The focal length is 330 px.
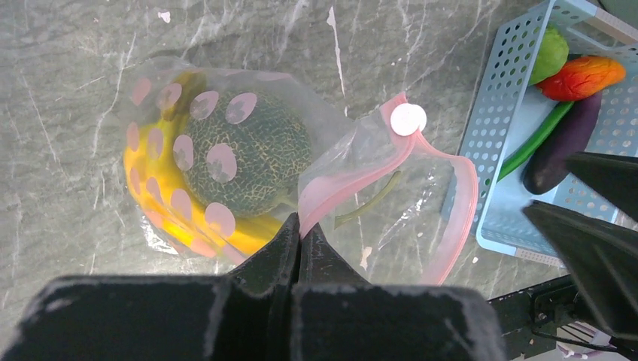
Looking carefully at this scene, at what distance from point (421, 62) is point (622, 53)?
261 millimetres

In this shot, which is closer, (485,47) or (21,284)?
(21,284)

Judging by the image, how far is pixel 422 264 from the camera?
0.45 metres

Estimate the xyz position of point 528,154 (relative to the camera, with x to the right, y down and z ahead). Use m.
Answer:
(0.295, -0.039, 0.452)

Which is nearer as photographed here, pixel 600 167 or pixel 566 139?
pixel 600 167

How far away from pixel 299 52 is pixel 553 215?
29.5 cm

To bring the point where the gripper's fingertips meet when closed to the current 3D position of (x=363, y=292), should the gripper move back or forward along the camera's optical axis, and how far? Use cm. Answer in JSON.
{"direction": "back", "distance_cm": 11.6}

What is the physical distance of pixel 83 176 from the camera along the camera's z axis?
1.090ft

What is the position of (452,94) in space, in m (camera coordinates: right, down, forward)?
(0.177, -0.116, 0.427)

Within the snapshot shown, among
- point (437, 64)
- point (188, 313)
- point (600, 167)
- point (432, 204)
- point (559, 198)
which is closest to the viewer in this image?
point (188, 313)

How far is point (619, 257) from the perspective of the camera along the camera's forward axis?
6.47 inches

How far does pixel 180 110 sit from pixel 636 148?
0.55 meters

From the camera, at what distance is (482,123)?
40.5cm

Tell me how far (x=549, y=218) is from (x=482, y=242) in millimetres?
201

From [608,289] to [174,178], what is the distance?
310 mm

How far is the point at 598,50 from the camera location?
419 mm

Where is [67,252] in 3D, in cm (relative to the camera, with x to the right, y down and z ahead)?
(-26.5, 7.4, 33.9)

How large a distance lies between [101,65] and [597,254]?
0.43 metres

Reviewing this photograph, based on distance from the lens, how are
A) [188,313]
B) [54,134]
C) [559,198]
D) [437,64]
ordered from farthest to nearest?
[559,198] → [437,64] → [54,134] → [188,313]

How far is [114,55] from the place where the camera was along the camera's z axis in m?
0.32

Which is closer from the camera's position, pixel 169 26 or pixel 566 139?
pixel 169 26

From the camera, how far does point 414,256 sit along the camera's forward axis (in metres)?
0.45

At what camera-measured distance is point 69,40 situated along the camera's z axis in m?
0.31

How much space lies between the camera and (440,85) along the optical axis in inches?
16.54

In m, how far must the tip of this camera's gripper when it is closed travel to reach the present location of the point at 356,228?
0.28

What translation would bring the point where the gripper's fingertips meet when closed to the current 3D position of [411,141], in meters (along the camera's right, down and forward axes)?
(0.052, -0.038, 0.011)

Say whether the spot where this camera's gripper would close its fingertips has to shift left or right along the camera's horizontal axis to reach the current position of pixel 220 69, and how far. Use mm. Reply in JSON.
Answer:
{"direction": "left", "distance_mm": 95}
